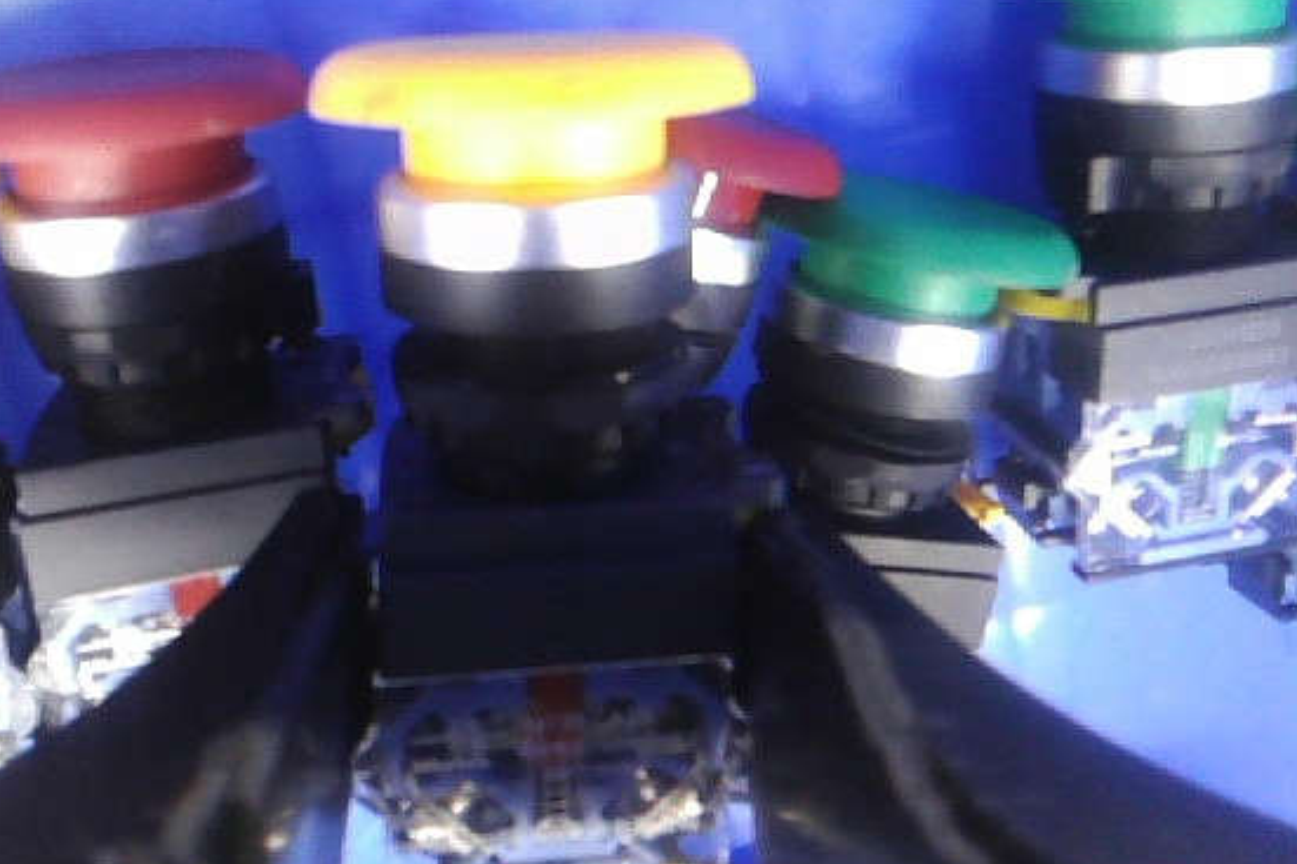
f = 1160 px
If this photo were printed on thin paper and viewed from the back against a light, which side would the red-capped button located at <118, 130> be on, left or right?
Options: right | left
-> right
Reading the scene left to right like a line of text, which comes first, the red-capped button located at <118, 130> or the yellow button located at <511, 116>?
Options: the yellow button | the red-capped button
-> the red-capped button
